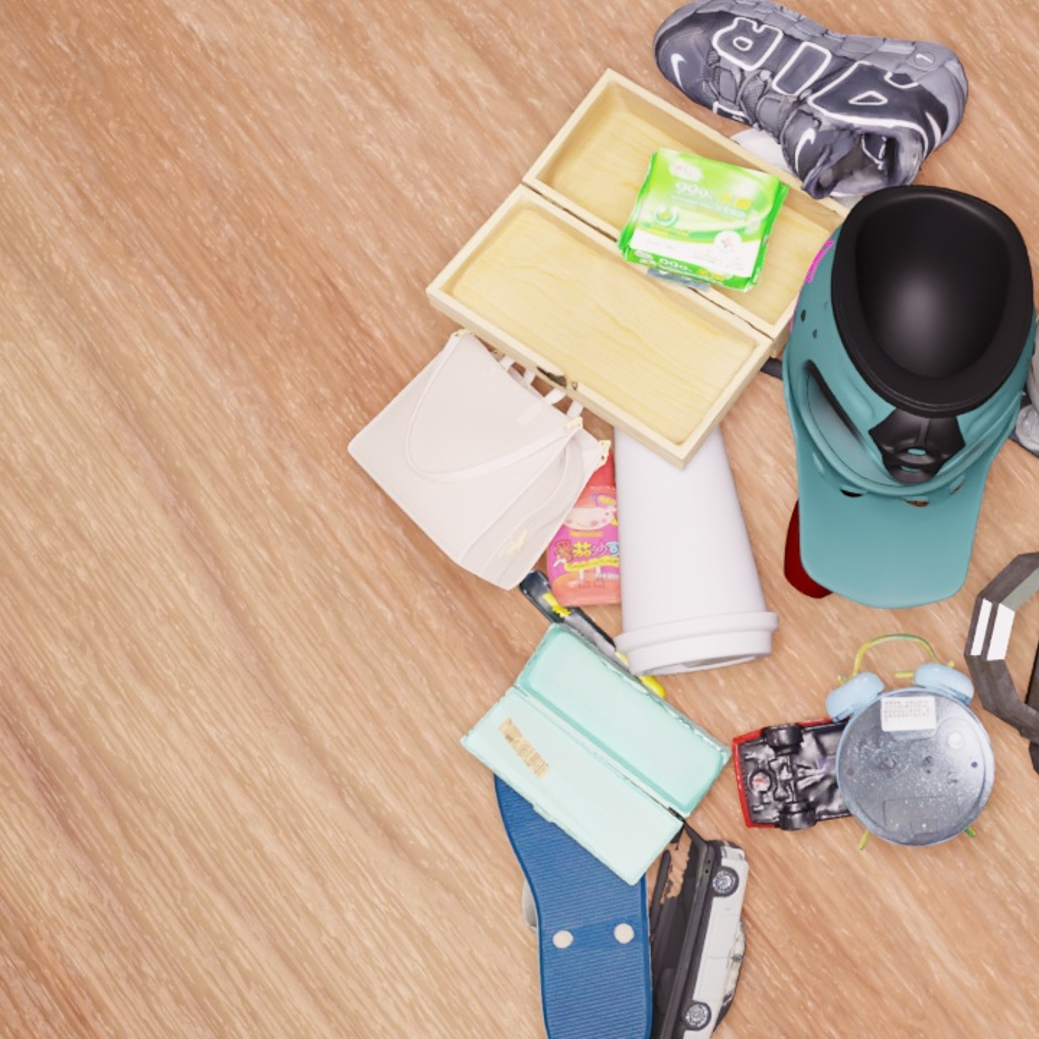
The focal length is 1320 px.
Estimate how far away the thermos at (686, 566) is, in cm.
105.8
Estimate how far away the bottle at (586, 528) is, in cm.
110.2
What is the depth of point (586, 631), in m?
1.11
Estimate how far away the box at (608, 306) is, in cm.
104.7
